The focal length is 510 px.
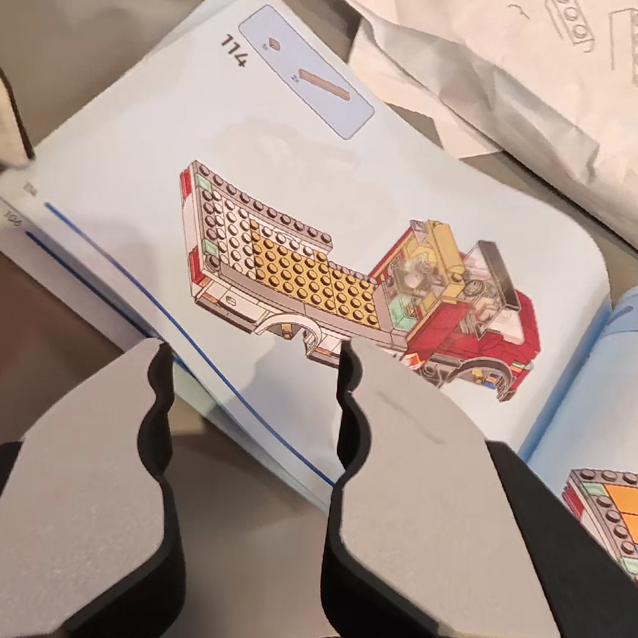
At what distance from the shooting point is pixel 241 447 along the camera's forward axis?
0.515 feet

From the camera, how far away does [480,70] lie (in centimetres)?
19.3

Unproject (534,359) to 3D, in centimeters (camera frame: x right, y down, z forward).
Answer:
(7.4, 1.7, 19.4)

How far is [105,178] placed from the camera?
0.162m

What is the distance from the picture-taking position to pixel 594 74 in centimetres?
18.9

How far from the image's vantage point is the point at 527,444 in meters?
0.183

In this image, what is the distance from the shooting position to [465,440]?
0.094 metres

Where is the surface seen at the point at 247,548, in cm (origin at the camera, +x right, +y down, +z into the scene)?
(-2.3, 7.2, 15.0)

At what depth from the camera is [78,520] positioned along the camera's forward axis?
0.070 meters

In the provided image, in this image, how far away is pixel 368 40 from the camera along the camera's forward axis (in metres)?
0.209

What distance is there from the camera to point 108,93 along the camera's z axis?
0.559 ft

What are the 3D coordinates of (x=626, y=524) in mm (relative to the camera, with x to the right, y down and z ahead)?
(83, 58, 147)
